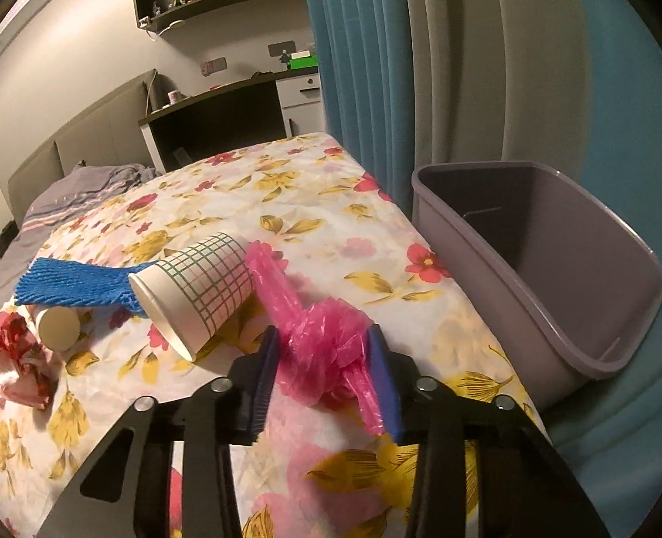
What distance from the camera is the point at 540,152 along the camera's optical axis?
240mm

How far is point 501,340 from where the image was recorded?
0.139m

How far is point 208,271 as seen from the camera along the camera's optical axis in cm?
14.3

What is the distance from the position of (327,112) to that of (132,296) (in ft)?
3.759

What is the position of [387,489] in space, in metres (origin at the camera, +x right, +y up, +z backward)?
(0.027, -0.102, -0.092)

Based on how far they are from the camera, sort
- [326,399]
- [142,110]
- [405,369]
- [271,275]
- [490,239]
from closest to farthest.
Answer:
[405,369]
[326,399]
[271,275]
[490,239]
[142,110]

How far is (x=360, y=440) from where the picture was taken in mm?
113

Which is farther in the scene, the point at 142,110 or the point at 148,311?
the point at 142,110

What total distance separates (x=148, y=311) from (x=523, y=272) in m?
0.450

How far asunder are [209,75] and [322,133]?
143.8 centimetres

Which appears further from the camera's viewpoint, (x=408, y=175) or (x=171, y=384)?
(x=408, y=175)

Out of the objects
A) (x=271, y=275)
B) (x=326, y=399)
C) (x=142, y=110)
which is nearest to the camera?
(x=326, y=399)

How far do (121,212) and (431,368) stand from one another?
544 mm

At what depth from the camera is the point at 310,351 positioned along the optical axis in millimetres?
111

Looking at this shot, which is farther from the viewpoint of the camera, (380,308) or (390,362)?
(380,308)

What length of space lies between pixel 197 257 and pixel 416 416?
0.460 feet

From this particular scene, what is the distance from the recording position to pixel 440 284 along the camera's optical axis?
0.591 ft

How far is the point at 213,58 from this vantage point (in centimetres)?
119.3

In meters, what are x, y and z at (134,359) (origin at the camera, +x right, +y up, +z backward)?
(-0.149, -0.069, -0.156)

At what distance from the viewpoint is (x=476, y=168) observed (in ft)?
0.792

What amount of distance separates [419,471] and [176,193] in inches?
18.51

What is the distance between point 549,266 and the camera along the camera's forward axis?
0.911ft

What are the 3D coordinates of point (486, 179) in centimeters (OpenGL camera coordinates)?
(17.2, 9.9, -25.1)
